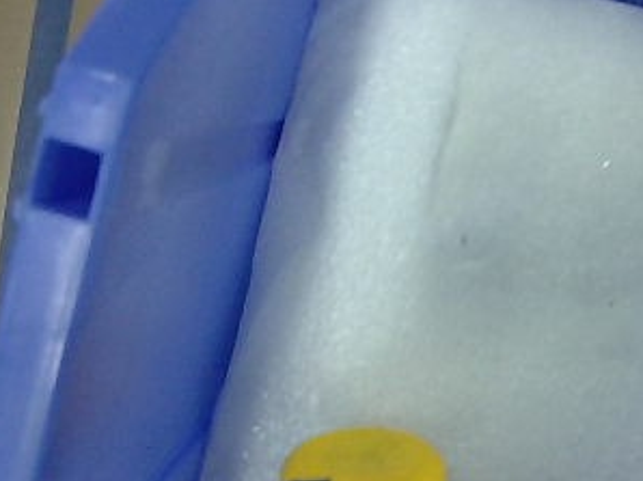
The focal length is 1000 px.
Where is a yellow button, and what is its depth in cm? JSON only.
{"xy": [385, 473], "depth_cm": 23.4}
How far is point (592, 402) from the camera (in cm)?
25.2
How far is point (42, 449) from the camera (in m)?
0.151
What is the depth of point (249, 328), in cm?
25.3
